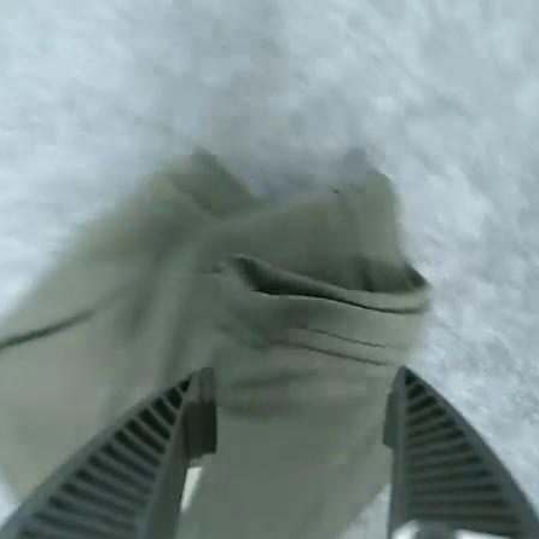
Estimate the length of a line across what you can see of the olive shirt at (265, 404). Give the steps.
Real size ≈ 15.4 cm
Opposite edges: (94, 224), (363, 506)
Size in pixels = √((363 - 94)² + (506 - 224)²) = 390 px
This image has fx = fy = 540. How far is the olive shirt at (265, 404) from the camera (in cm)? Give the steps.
Distance from the camera = focal length × real size / size in pixels = 540 × 15.4 / 390 = 21.3 cm
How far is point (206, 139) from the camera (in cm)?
22.6
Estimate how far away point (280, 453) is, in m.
0.202
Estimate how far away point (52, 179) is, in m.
0.230
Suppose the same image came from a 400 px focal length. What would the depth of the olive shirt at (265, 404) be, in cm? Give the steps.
Distance from the camera = focal length × real size / size in pixels = 400 × 15.4 / 390 = 15.8 cm
